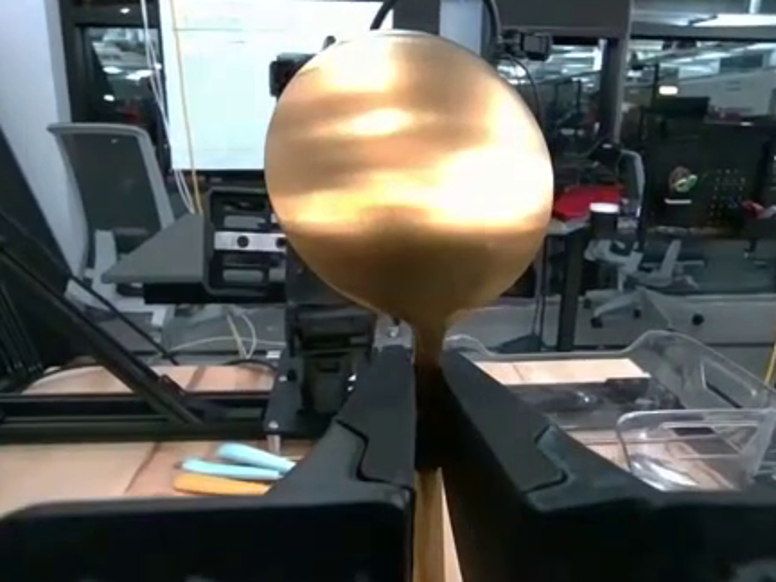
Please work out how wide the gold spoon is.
roughly 45 millimeters
